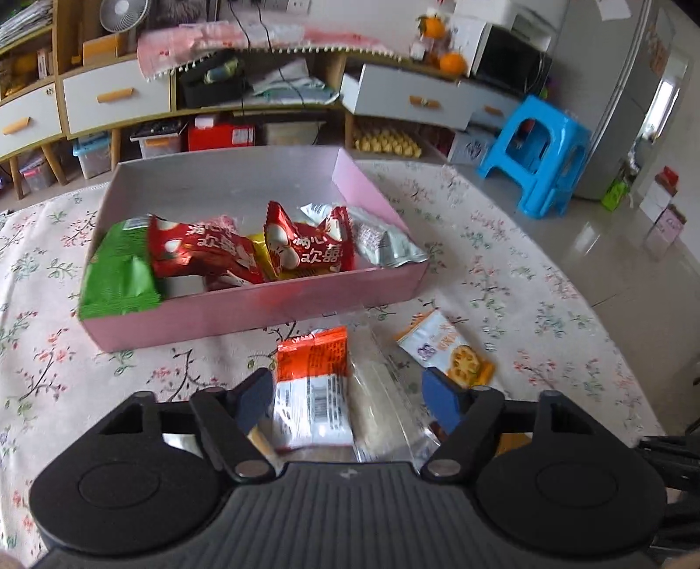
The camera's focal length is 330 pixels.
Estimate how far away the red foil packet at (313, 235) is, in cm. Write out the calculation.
Physical span ≈ 5.9 cm
Opposite edges: (265, 238), (351, 233)
Span in the image = √((351 − 265)² + (238 − 233)²) = 86 px
Distance from the camera = focal length × physical span ÷ span in the image = 330 × 5.9 ÷ 86 = 22.6 cm
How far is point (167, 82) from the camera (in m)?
0.673
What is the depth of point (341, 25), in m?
0.841
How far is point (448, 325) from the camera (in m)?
0.238
